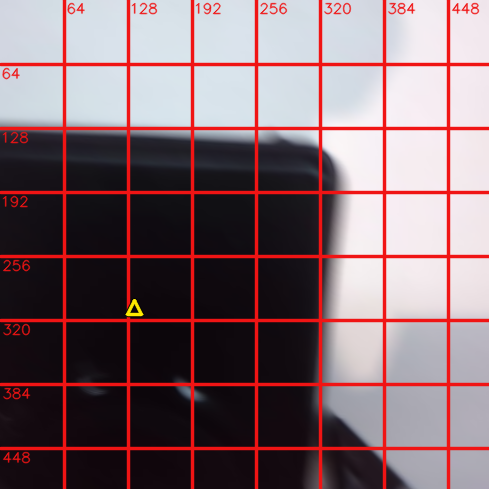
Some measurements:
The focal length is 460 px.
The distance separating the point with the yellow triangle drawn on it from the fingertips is 30 millimeters.
